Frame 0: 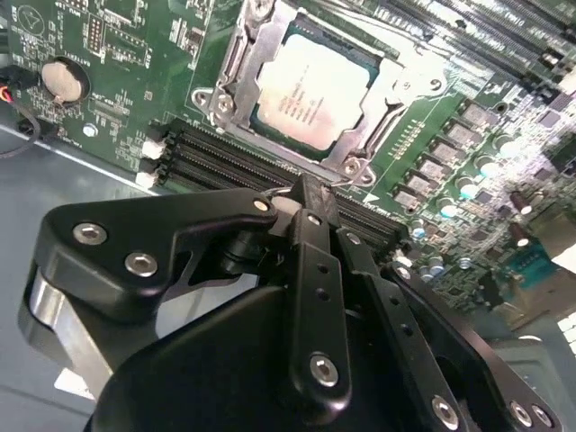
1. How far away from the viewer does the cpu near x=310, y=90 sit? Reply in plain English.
That's 16.1 cm.
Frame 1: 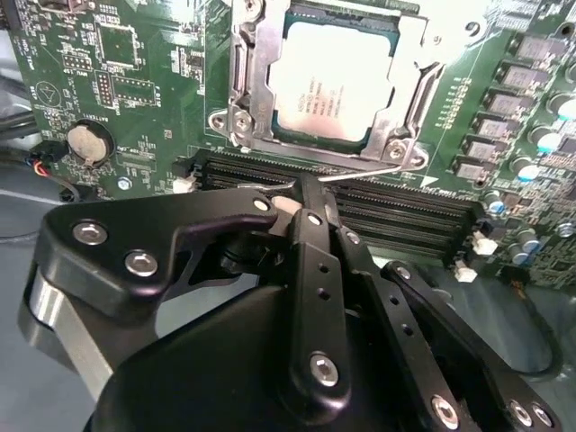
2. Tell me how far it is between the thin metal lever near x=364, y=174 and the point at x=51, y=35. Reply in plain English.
About 15.5 cm.
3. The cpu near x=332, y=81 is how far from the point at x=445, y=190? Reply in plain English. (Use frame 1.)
~8.0 cm
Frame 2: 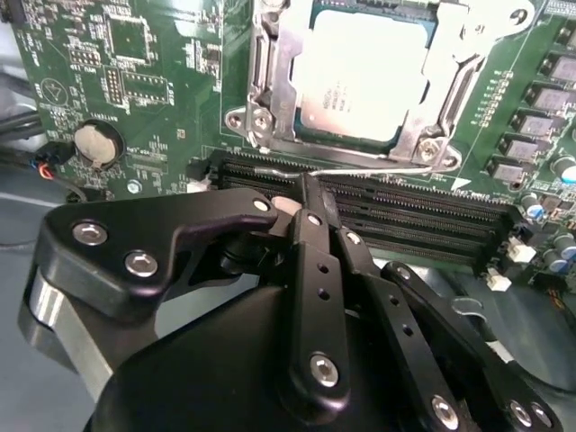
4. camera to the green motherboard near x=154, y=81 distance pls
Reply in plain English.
15.3 cm, roughly.
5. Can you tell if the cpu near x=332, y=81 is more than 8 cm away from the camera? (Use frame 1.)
yes
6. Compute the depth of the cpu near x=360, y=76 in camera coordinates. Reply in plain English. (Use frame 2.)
Maybe 13.2 cm.
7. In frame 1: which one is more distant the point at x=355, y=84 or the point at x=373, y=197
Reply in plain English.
Farther: the point at x=373, y=197
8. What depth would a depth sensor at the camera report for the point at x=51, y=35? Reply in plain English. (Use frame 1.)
Estimated at 15.6 cm.
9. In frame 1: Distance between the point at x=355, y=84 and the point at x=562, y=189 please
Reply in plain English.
Around 11.2 cm, point to point.
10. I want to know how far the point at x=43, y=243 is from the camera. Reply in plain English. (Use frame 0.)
Close to 6.7 cm.
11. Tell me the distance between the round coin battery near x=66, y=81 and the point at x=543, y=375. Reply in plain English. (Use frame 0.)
That's roughly 27.6 cm.
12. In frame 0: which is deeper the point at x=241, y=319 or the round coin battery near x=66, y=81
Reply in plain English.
The round coin battery near x=66, y=81 is more distant.
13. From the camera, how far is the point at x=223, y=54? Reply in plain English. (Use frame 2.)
Close to 14.2 cm.
